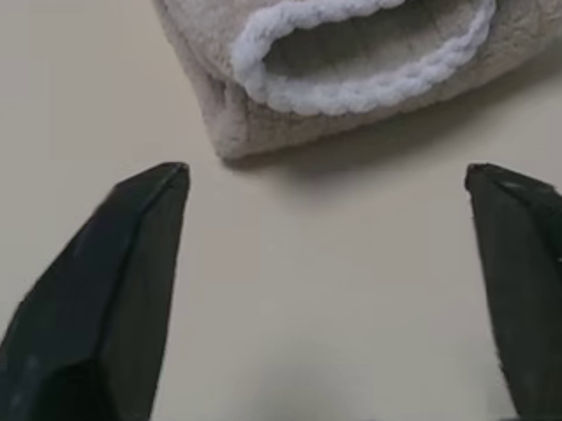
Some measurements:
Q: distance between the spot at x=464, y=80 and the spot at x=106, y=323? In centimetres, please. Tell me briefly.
My estimate is 16.2 centimetres.
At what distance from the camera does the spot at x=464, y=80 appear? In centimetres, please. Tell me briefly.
That's 21.3 centimetres.
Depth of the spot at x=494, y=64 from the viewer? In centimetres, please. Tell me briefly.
Estimated at 21.4 centimetres.
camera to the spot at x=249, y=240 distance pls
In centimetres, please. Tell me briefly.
Close to 19.9 centimetres.
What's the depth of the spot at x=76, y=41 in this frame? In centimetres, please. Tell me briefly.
Somewhere near 24.3 centimetres.
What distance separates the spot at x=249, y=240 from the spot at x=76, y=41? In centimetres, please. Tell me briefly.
10.4 centimetres or so.
